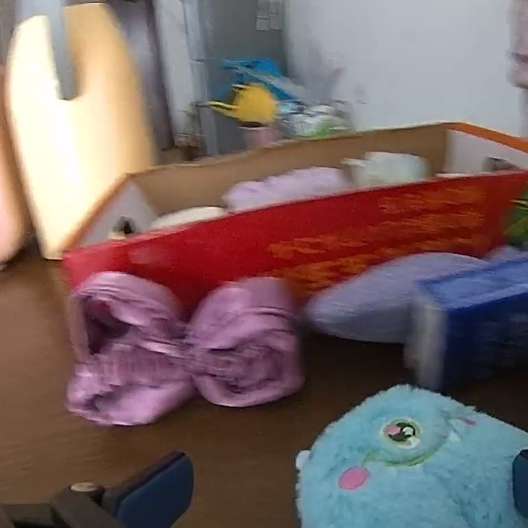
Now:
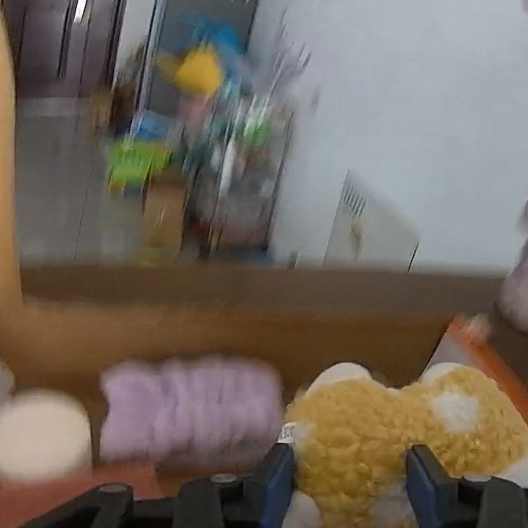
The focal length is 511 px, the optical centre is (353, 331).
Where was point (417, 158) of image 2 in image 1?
[454, 101]
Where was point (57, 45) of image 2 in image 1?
hidden
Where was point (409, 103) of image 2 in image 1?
[433, 59]
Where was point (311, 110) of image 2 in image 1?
[359, 101]
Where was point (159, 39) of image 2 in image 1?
[208, 88]
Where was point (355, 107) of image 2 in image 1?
[394, 82]
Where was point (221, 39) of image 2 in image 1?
[262, 71]
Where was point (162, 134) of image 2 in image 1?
hidden
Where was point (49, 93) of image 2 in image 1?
hidden
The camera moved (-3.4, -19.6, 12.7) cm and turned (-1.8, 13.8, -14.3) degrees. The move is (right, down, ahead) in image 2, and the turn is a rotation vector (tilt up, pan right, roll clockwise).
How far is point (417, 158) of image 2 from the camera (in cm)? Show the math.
Same point in image 1: (454, 101)
Lens distortion: too large to triangulate
Depth ≈ 113.3 cm
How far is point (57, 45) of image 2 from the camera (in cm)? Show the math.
Same point in image 1: hidden, so can't triangulate
Depth ≈ 315.2 cm
